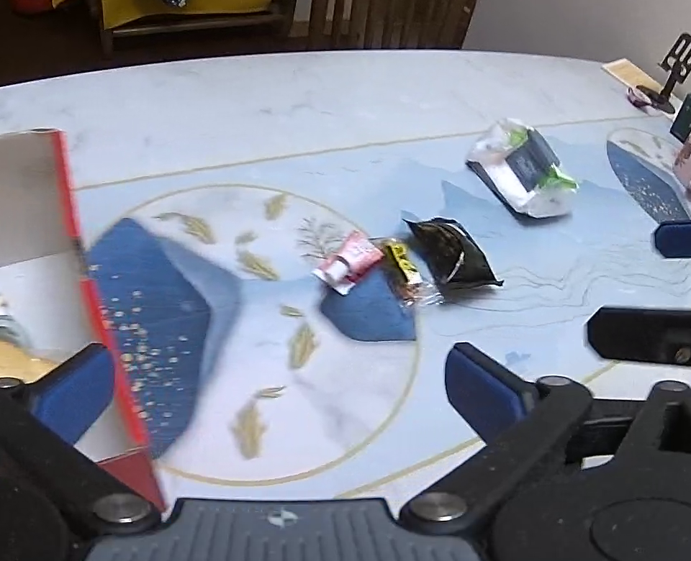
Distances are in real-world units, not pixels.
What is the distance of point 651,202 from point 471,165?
250mm

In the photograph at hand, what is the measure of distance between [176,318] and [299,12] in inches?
79.10

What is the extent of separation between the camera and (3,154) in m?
0.272

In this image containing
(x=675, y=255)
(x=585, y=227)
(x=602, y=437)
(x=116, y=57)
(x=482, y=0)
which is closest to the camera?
(x=602, y=437)

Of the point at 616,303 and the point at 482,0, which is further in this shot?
the point at 482,0

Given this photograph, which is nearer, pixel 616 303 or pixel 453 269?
pixel 453 269

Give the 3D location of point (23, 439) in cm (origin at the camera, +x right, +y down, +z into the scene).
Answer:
(-5.0, 2.7, 7.3)

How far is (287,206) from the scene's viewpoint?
1.441ft

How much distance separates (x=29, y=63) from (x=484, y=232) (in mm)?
1934

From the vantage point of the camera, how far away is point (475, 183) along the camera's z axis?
51.4cm

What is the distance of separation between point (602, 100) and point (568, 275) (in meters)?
0.422

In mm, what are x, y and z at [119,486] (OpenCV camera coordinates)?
(-31, 30, 68)

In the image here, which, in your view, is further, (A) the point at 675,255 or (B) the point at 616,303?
(B) the point at 616,303

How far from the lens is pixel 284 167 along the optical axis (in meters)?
0.469

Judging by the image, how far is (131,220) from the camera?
1.290 ft

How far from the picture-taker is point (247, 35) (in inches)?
78.07

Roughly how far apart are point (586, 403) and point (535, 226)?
42.8cm

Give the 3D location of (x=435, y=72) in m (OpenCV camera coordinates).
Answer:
(0.120, -0.262, 0.649)

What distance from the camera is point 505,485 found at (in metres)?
0.070

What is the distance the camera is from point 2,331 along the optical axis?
28.2 cm

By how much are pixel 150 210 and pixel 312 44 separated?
0.854 metres

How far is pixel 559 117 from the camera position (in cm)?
64.9

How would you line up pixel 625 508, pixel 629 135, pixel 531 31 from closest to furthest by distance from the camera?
1. pixel 625 508
2. pixel 629 135
3. pixel 531 31
